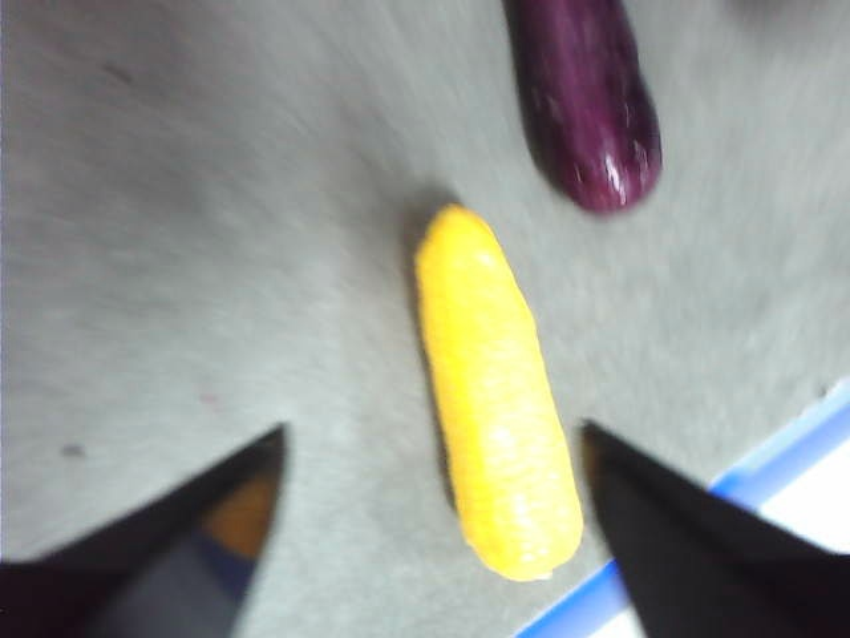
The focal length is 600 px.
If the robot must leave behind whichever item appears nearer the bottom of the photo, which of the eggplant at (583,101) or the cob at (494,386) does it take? the eggplant
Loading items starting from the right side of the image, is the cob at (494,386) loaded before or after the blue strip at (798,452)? after
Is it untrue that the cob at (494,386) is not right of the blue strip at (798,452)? no
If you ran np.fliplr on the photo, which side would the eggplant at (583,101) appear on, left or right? left
